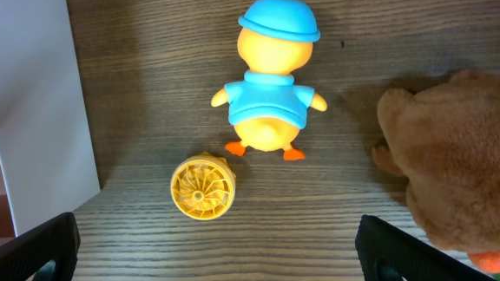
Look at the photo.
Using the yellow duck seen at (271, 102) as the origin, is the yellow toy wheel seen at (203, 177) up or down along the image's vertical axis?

down

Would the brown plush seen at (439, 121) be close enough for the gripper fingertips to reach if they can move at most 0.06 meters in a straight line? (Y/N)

N.

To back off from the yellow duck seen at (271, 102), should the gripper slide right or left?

left

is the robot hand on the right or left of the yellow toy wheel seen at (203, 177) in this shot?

right

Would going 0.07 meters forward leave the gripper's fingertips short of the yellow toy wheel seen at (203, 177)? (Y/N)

Y.

